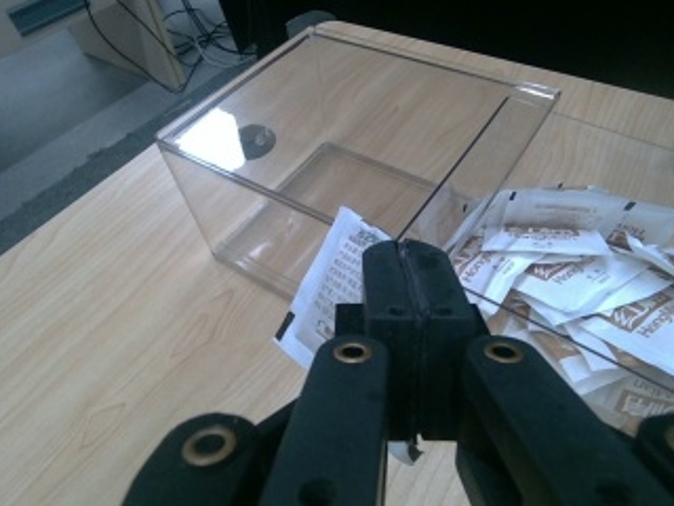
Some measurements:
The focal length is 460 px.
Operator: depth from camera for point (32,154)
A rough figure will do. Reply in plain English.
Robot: The distance between the lens and point (32,154) is 141 centimeters.
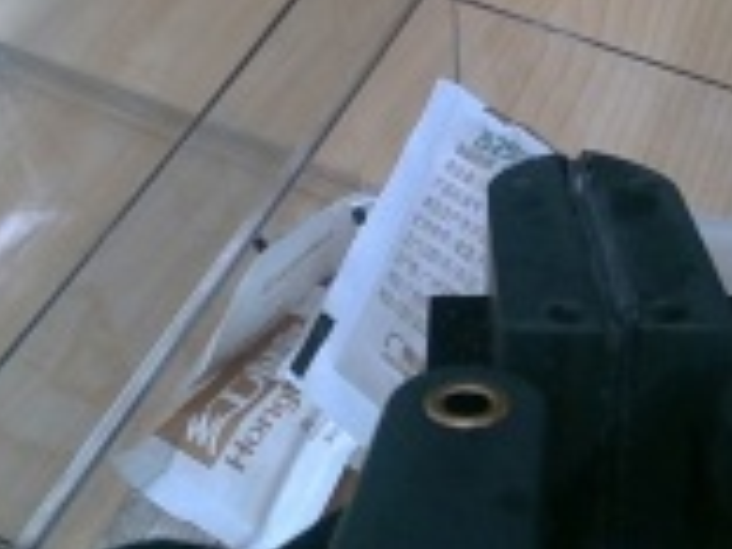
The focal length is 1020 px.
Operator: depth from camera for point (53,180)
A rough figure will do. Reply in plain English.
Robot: The distance between the lens and point (53,180) is 34 centimeters.
